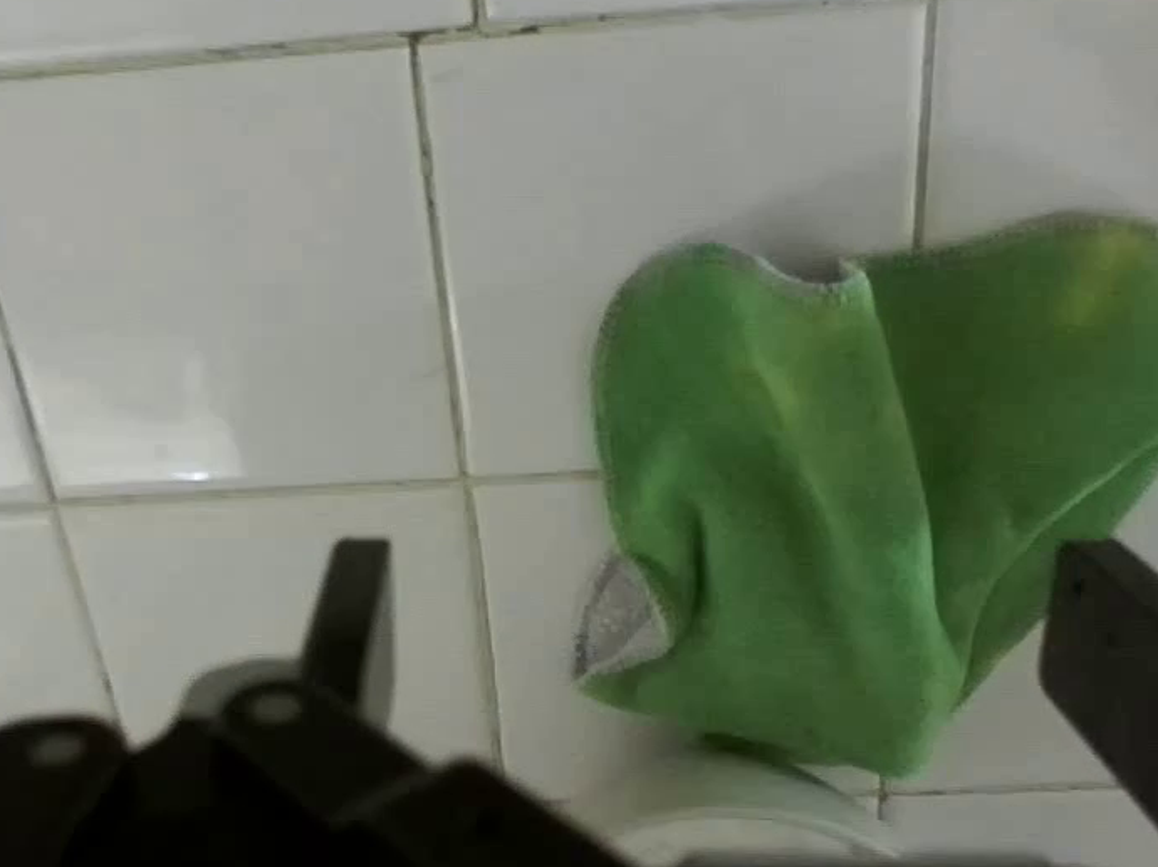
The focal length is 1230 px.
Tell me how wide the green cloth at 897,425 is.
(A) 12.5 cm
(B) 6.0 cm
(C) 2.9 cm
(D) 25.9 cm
(A)
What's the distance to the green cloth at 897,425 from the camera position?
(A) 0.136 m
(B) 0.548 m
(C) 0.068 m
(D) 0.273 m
(D)
